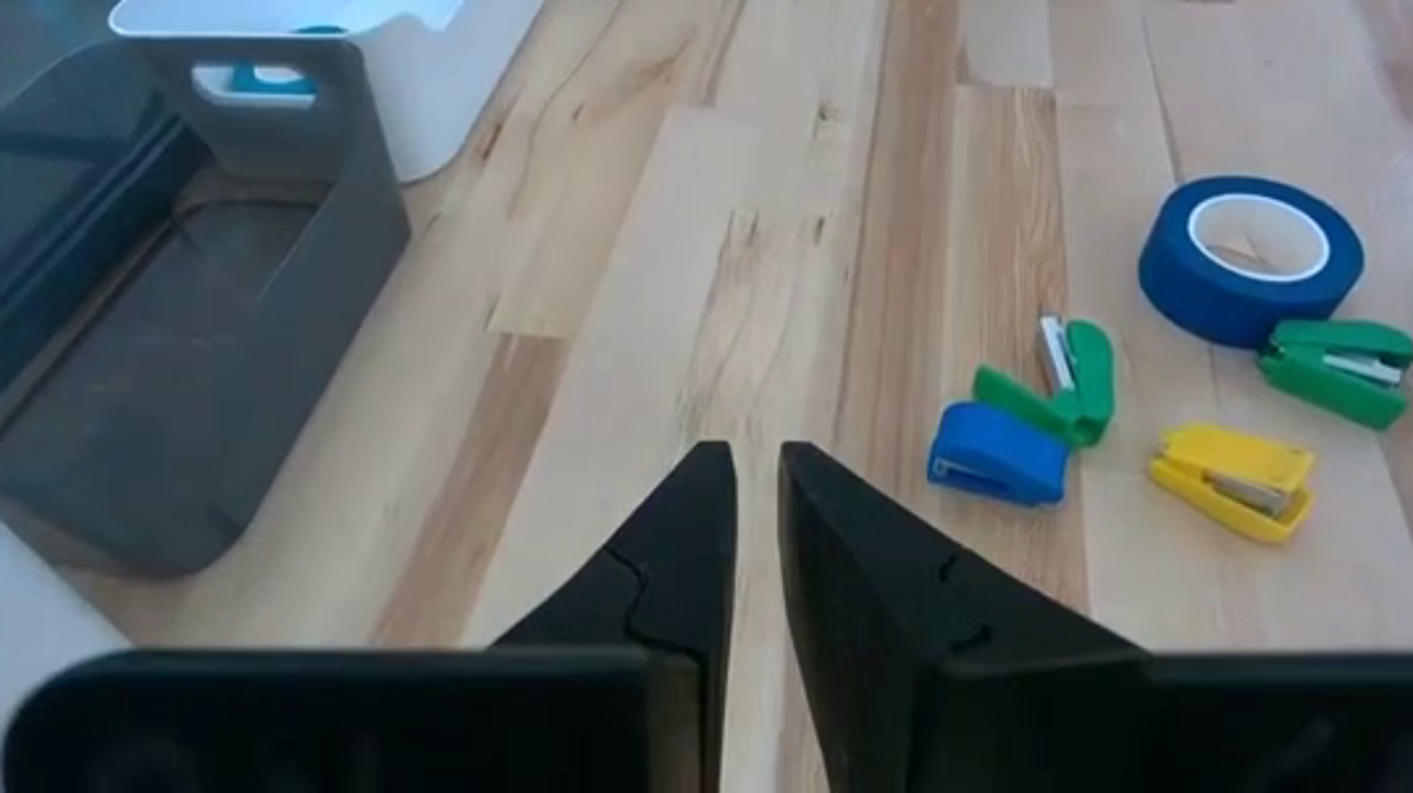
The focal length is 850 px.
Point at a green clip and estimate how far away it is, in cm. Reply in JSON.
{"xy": [1338, 361], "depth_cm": 26.4}
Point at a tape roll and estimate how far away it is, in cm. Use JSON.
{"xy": [1227, 298], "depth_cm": 27.6}
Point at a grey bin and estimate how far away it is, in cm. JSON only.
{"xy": [111, 282], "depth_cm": 36.6}
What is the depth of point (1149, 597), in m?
0.237
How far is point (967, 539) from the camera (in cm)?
25.4
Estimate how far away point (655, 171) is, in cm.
38.0
